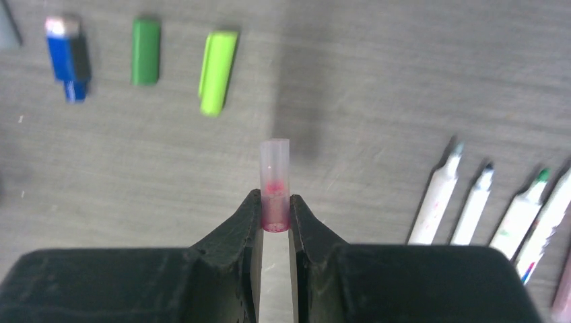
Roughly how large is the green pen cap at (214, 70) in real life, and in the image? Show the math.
Actual size ~ 4.2 cm
Opposite edges: (206, 115), (223, 31)
Size in the image = sqrt((223 - 206)**2 + (115 - 31)**2) = 86 px
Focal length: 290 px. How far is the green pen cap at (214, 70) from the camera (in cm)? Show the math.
Distance = focal length * actual size / size in the image = 290 * 4.2 / 86 = 14.2 cm
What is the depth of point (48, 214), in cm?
20.2
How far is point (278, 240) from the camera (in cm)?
20.0
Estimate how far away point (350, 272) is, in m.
0.033
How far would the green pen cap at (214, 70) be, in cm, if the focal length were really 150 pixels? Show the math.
Distance = focal length * actual size / size in the image = 150 * 4.2 / 86 = 7.3 cm
